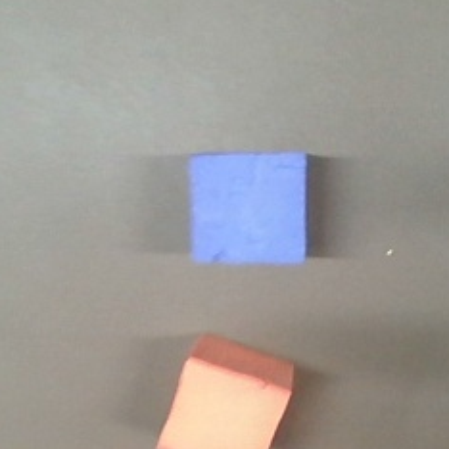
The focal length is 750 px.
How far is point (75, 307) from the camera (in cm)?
48.4
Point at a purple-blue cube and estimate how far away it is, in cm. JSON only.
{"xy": [248, 196], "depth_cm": 39.5}
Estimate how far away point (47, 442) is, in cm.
50.7
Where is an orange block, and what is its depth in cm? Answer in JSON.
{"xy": [236, 388], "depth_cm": 42.2}
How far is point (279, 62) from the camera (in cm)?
43.4
